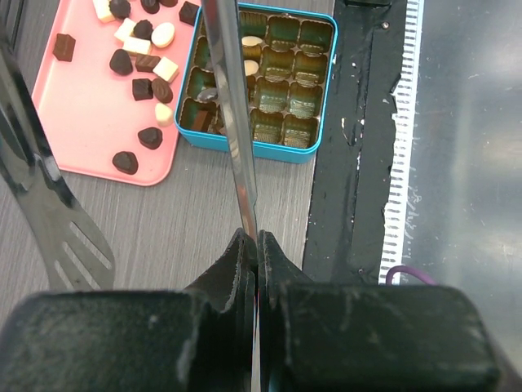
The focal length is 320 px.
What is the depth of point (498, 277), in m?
0.41
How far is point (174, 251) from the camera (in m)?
0.43
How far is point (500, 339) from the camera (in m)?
0.40
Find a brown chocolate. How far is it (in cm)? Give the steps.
Position in the image: (64, 45)
Edges: (61, 61), (66, 34)
Span in pixels = sqrt((66 - 61)^2 + (61 - 34)^2) = 27 px
Real span: about 3.8 cm
Depth = focal length * real span / span in pixels = 320 * 3.8 / 27 = 45.0 cm
